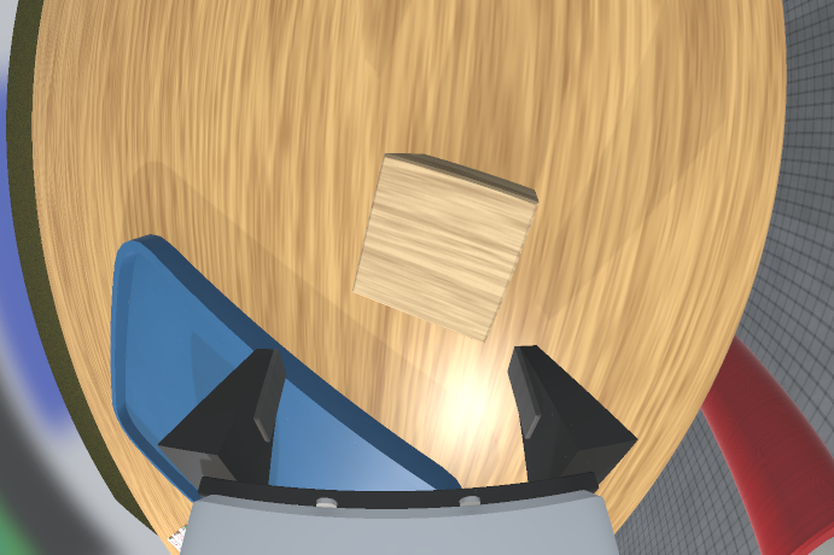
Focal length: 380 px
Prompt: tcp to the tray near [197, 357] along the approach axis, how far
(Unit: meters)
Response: 0.052m

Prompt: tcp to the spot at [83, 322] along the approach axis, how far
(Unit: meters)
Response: 0.111m

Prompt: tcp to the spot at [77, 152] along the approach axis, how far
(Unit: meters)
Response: 0.133m

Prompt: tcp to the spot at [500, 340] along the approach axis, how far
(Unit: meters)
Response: 0.012m

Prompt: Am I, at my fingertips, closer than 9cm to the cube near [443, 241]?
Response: yes

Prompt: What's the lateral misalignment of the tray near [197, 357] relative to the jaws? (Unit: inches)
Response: 4.7in to the left

